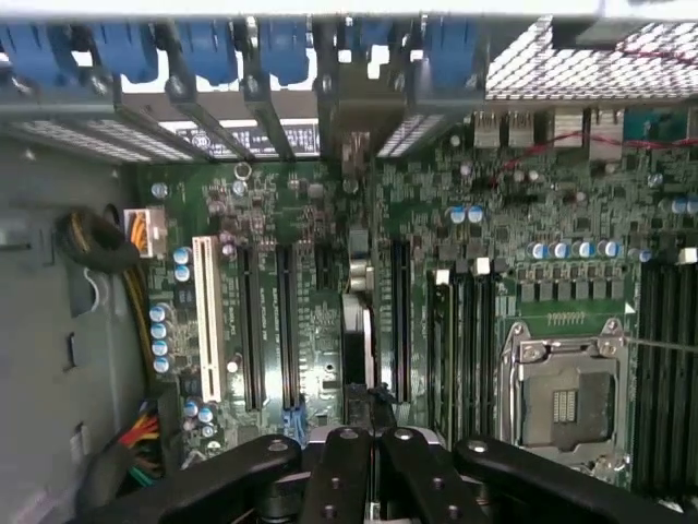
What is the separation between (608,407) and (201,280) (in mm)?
241

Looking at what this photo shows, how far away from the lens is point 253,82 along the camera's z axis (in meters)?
0.117

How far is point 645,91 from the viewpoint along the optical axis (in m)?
0.186

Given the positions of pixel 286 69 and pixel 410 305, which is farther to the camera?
pixel 410 305

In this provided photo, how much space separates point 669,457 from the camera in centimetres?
25.4

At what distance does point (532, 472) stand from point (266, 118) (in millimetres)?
123

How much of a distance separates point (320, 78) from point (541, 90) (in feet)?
0.364

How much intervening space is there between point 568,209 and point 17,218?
9.96 inches

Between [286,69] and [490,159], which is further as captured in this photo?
[490,159]

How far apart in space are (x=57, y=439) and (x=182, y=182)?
0.129 m

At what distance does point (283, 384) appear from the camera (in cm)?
23.7

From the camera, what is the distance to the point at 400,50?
116 mm

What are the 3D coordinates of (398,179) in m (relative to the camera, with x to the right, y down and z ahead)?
(0.027, -0.047, 0.231)

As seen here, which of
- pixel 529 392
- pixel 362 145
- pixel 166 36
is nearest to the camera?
pixel 166 36

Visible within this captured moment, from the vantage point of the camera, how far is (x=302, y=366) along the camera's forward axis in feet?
0.777

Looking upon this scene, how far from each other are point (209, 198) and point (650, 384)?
0.894 ft

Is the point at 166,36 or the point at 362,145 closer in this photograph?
the point at 166,36

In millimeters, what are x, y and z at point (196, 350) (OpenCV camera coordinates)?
(-82, 46, 232)

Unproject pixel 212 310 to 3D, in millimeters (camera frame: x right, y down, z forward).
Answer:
(-70, 22, 222)

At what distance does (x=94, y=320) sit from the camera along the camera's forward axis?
191 mm

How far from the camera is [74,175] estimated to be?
178 mm

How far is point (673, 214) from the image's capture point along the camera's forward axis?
240 mm

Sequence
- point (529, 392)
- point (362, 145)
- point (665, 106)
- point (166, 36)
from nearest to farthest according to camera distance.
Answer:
point (166, 36) → point (362, 145) → point (665, 106) → point (529, 392)
